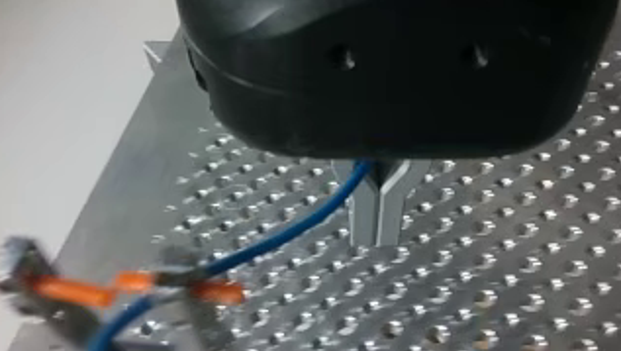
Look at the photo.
**Question:** ok so the point at column 541, row 159 and the orange-marked clip at column 173, row 277, which one is further away from the camera in this shot
A: the point at column 541, row 159
B: the orange-marked clip at column 173, row 277
**Answer:** A

**Question:** How far is the point at column 189, row 175 from where the picture was taken?
A: 0.214 m
B: 0.328 m
C: 0.140 m
D: 0.503 m
**Answer:** B

**Question:** Checking: how far is the point at column 265, row 175 from my camera right now?
A: 0.319 m
B: 0.664 m
**Answer:** A

**Question:** Check: the point at column 83, row 250 nearer than 0.4 m to camera?
A: No
B: Yes
**Answer:** B

